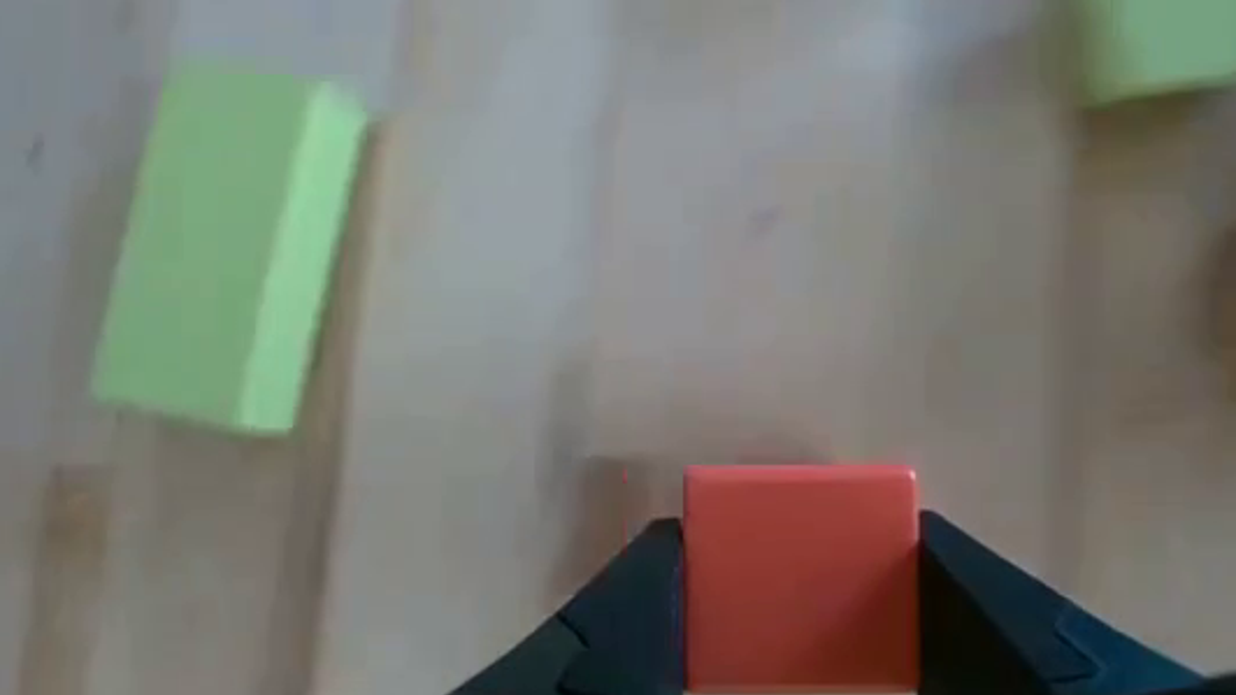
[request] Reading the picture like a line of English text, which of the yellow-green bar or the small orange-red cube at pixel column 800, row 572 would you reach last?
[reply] the small orange-red cube
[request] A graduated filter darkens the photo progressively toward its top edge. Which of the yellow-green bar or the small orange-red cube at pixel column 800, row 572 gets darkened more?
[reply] the yellow-green bar
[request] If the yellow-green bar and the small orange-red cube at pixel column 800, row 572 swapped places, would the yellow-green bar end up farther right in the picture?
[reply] yes
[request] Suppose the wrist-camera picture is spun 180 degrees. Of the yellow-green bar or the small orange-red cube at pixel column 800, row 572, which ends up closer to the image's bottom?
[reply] the yellow-green bar
